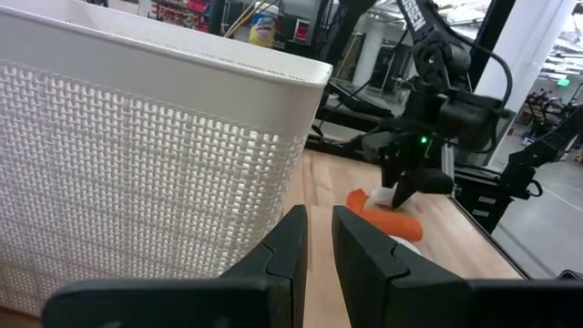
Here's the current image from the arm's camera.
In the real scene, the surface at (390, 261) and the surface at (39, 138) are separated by 0.177 m, point to point.
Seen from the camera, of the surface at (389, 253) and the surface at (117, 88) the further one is the surface at (117, 88).
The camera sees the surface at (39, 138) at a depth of 0.150 m.
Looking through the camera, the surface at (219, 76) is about 0.125 m away.
